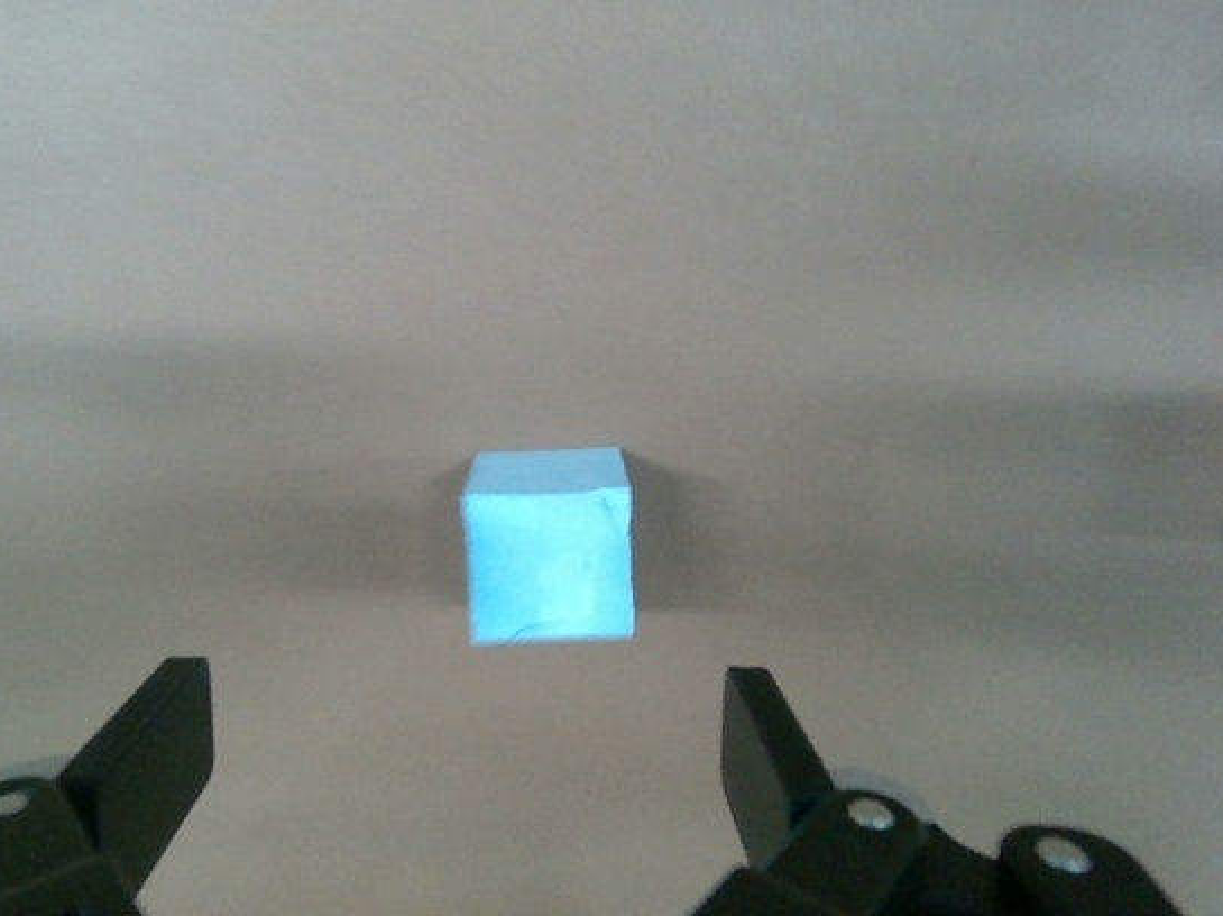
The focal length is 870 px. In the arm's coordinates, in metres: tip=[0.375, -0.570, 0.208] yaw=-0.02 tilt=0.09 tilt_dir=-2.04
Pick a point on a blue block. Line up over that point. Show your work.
Blue block: at (548, 546)
Going straight down, the gripper lands at: (509, 494)
Gap right in the picture: about 0.013 m
Gap up in the picture: about -0.017 m
Picture right, in the arm's axes = (cos(yaw), sin(yaw)) = (cos(-0.02), sin(-0.02)) = (1.000, -0.020)
Picture up, in the arm's axes = (-sin(yaw), cos(yaw)) = (0.020, 1.000)
Move = gap right * picture right + gap up * picture up = 0.013 * (1.000, -0.020) + (-0.017) * (0.020, 1.000) = (0.013, -0.017) m
Target = tip + move = (0.375, -0.570) + (0.013, -0.017) = (0.388, -0.587) m
Distance to move = sqrt(0.013^2 + (-0.017)^2) = 0.021 m
Lined up before the move (within 0.02 m)? 0.021 >= 0.02, so no
